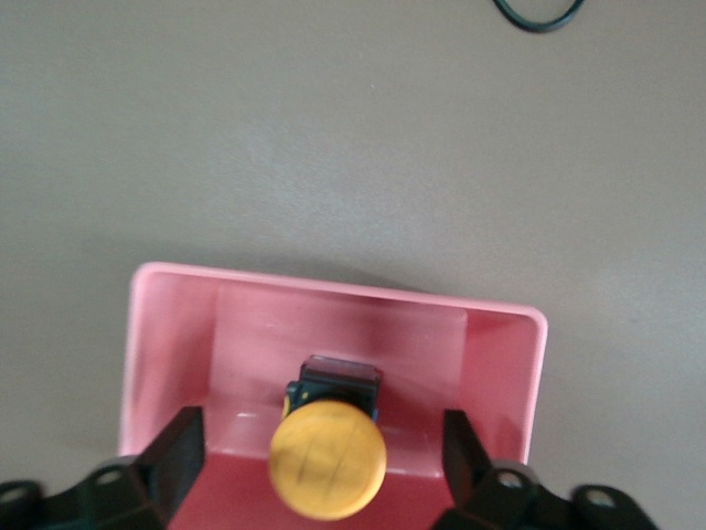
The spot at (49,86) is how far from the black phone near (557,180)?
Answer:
not in frame
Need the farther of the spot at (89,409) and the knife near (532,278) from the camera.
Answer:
no knife visible
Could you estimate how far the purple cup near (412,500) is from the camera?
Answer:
no purple cup in this image
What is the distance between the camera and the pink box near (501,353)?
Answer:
0.176 m
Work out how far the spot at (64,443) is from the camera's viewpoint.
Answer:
0.218 m
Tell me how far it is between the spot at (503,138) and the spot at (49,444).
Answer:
0.279 m
